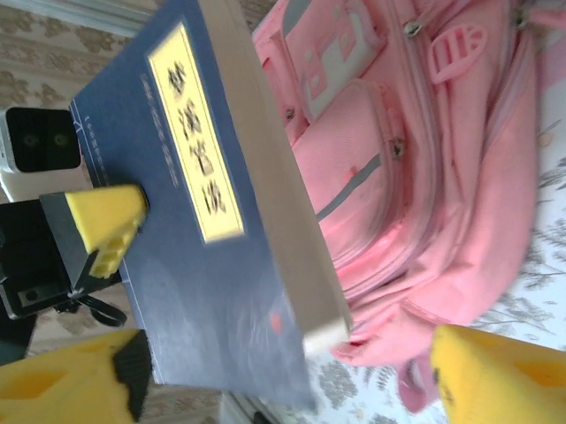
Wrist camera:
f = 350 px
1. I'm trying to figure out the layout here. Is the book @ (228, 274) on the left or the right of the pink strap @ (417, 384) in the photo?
left
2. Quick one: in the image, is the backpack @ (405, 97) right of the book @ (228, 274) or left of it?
right
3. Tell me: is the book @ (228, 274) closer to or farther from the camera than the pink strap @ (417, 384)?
closer
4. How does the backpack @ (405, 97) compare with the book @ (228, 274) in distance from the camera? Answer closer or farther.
farther
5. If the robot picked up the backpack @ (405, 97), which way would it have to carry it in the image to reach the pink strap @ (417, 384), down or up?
down
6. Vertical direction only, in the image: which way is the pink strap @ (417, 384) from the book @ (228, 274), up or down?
down
